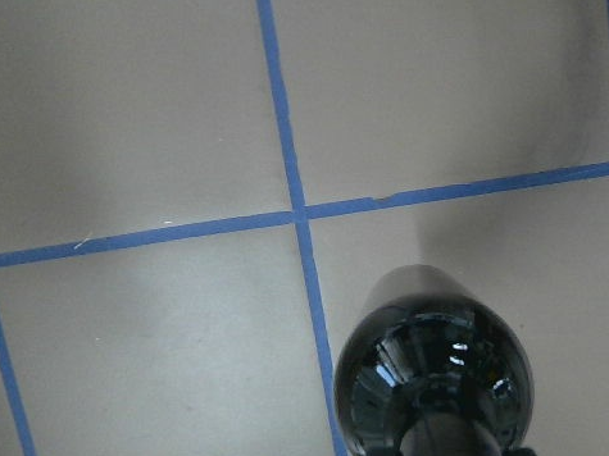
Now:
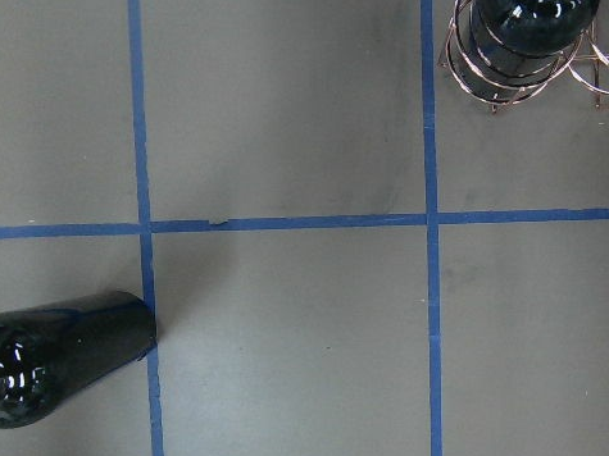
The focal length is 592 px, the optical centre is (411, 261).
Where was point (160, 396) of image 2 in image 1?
hidden
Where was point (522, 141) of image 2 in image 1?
out of view
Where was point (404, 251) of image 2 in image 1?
[599, 207]
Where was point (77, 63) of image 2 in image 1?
[197, 28]
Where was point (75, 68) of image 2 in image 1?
[195, 35]
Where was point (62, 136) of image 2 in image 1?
[190, 119]
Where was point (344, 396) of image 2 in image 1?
[542, 377]
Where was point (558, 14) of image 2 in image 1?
out of view
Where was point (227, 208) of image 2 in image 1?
[392, 181]
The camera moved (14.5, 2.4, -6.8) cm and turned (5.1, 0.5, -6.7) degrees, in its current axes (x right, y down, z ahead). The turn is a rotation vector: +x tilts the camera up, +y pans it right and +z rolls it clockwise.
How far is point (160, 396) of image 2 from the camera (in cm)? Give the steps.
Same point in image 1: hidden, so can't triangulate
Estimated depth ≈ 52.0 cm
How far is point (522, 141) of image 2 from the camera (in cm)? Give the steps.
Same point in image 1: out of view, so can't triangulate
Estimated depth ≈ 50.8 cm
